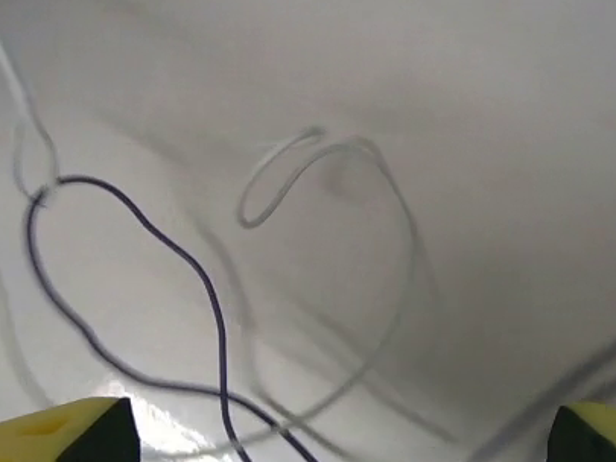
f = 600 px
**Question:** Please verify whether the lens is less than 8.5 cm from the spot at (196, 52). True or false?
**Answer:** false

**Question:** Estimate the camera's range to the spot at (537, 280).
**Answer:** 15.0 cm or so.

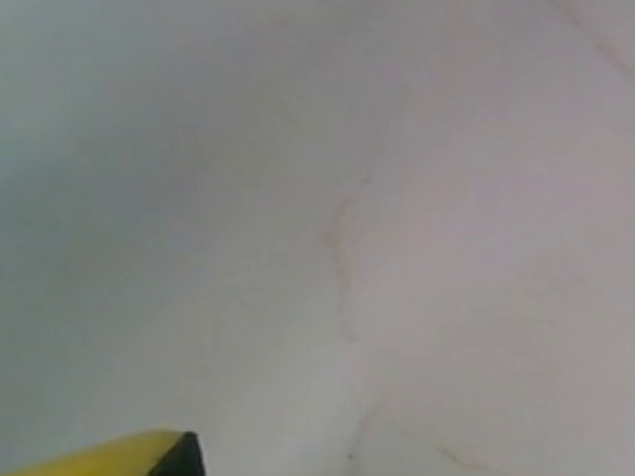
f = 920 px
**Question:** Please verify whether the lens is less than 60 cm from the spot at (608, 131). True or false?
**Answer:** true

**Question:** Estimate the camera's range to the spot at (150, 206).
**Answer:** 24.1 cm or so.

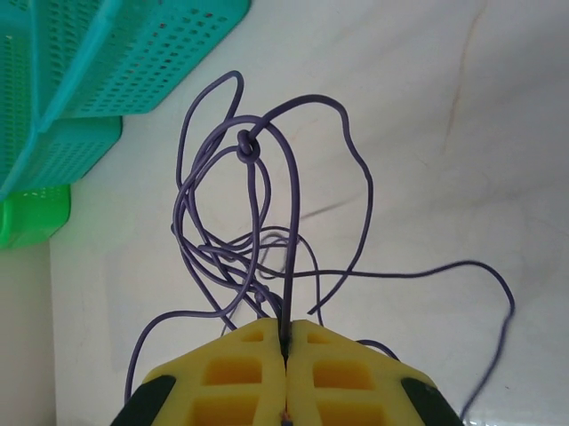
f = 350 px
**Question:** Please verify whether the lens is less than 10 cm from the spot at (197, 375). True or false?
**Answer:** true

**Question:** Estimate the camera's range to the spot at (121, 98).
**Answer:** 33.3 cm or so.

